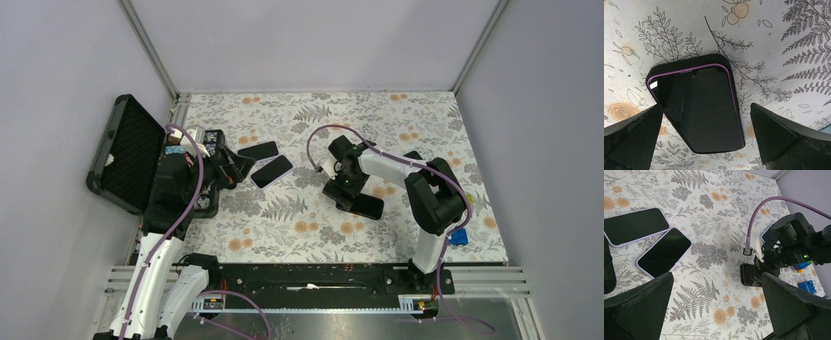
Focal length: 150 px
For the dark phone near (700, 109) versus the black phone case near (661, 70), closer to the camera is the black phone case.
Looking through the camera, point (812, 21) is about 0.11m away.
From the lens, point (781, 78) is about 0.15m away.
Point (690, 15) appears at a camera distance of 0.11m.
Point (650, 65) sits 0.13m from the camera.
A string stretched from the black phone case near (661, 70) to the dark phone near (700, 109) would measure 0.06m.
